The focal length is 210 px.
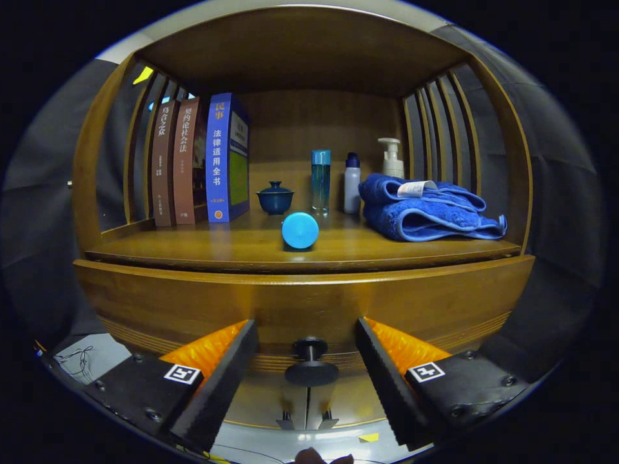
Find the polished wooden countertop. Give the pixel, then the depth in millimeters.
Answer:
(224, 249), 178 millimeters

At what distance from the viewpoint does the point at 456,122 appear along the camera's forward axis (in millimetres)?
260

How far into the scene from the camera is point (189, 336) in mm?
136

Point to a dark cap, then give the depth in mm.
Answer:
(353, 161), 390 mm

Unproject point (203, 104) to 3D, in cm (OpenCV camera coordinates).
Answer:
(-18.8, -26.7, 27.5)

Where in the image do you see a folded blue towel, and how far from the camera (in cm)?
(427, 209), 19.5 cm

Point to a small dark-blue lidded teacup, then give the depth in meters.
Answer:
(275, 197), 0.369 meters

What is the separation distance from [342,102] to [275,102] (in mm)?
166

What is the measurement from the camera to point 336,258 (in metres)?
0.158

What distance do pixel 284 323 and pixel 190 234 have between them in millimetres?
182

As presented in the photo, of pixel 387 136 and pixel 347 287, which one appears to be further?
pixel 387 136

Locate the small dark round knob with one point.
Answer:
(310,368)

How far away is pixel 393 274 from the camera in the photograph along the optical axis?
5.42 inches

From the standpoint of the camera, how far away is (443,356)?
0.074 m

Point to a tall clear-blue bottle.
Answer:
[322,180]

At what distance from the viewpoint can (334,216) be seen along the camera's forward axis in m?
0.373

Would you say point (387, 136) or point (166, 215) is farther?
point (387, 136)

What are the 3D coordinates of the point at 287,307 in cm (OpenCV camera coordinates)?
(-1.4, 5.7, 13.2)

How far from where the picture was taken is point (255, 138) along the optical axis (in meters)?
0.445

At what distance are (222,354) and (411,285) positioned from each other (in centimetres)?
13.1

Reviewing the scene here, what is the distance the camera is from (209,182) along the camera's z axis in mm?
309

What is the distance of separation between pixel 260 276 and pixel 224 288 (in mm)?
27

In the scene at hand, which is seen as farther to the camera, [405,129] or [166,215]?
[405,129]
